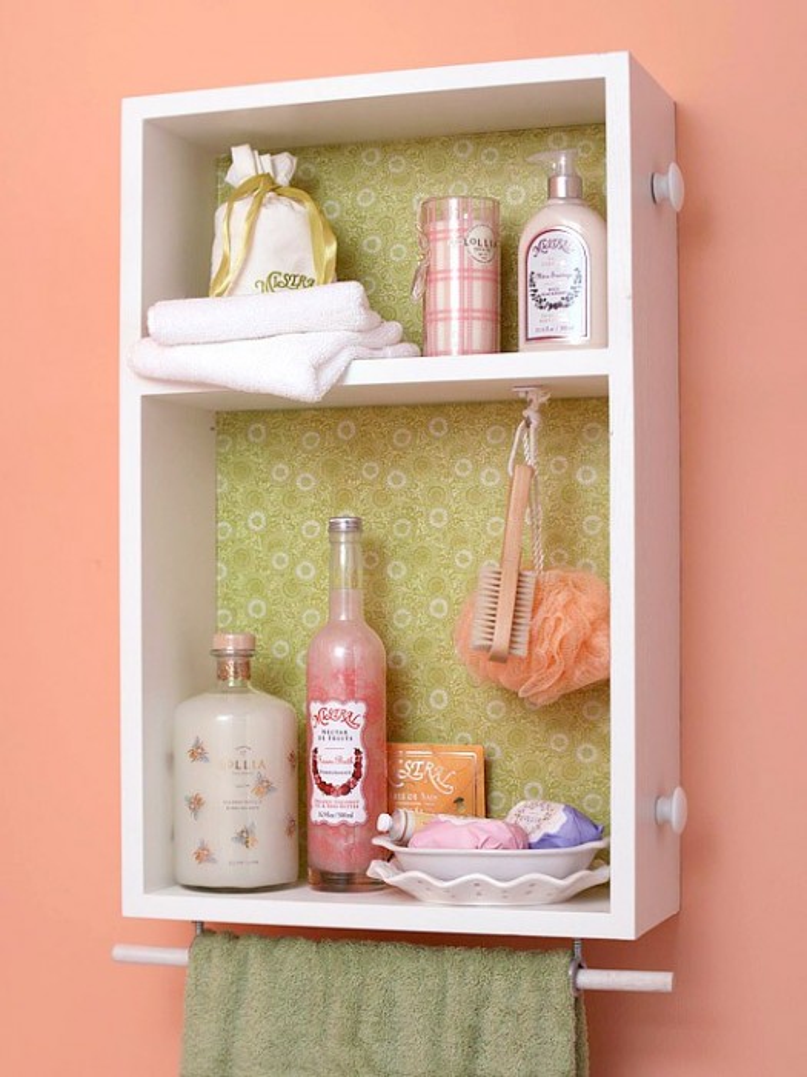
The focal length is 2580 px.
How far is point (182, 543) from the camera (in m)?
2.170
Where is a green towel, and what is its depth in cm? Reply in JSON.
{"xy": [378, 1010], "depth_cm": 204.6}
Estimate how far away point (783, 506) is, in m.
2.111
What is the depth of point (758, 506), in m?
2.117
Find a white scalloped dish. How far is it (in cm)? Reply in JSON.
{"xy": [488, 885], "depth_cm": 199.6}
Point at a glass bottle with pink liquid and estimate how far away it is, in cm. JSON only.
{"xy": [346, 728], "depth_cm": 208.0}
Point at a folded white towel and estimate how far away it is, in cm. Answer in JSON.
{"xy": [271, 359], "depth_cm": 201.9}
